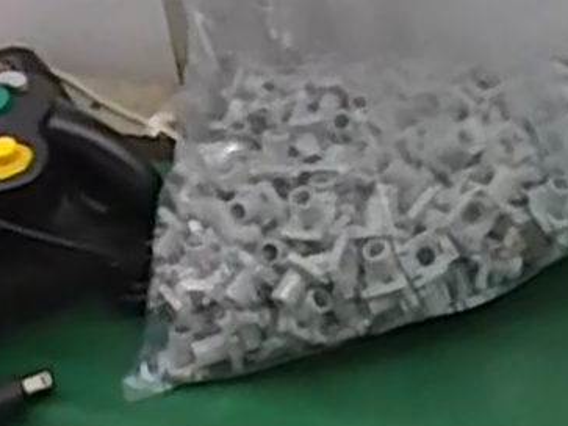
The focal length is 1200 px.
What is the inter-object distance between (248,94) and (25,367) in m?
0.146

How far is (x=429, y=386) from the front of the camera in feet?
1.446

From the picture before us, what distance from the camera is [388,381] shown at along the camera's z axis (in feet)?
1.463

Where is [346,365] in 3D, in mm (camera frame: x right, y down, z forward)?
(24, 58, 456)

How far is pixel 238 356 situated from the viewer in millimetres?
456

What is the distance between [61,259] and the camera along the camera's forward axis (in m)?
0.491

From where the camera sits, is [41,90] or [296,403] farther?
[41,90]

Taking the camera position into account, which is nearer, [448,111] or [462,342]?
[462,342]

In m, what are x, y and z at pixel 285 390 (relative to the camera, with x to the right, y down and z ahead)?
(0.001, 0.067, 0.455)

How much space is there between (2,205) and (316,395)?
0.474 ft

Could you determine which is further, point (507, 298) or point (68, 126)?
point (68, 126)

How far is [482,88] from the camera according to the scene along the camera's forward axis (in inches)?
19.89

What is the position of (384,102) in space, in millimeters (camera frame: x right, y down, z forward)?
(43, -47, 511)

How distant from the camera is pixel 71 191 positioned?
50.3cm

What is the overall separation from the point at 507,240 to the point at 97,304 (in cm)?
17.2

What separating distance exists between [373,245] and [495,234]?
4.8 centimetres

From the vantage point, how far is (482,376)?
44.2 centimetres

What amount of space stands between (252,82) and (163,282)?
3.96 inches

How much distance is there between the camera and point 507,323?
18.01 inches

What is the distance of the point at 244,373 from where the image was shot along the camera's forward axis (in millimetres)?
460

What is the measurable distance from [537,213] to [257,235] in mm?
107
